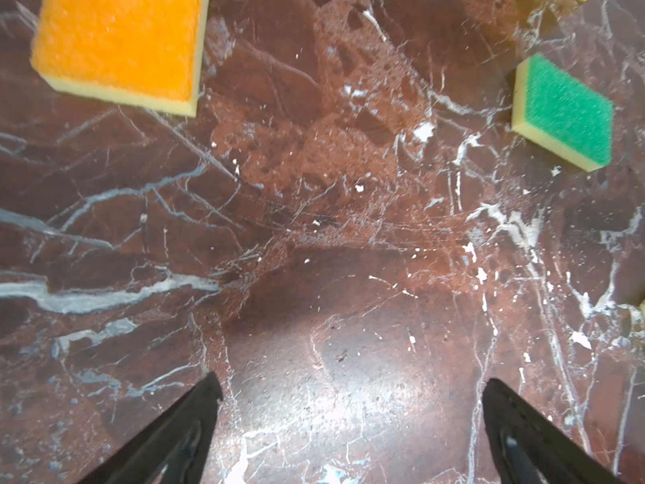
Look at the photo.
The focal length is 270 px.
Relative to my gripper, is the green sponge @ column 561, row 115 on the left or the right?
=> right
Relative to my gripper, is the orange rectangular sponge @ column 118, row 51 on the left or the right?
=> left
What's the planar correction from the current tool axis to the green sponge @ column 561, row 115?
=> right by 20.4 centimetres and up by 7.2 centimetres
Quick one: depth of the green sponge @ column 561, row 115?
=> roughly 25.9 centimetres
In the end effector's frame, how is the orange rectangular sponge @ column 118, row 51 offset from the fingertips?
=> left by 12.4 centimetres, up by 10.8 centimetres and forward by 11.1 centimetres
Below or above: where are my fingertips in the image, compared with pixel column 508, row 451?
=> above
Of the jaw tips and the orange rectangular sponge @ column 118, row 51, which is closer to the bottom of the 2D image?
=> the jaw tips
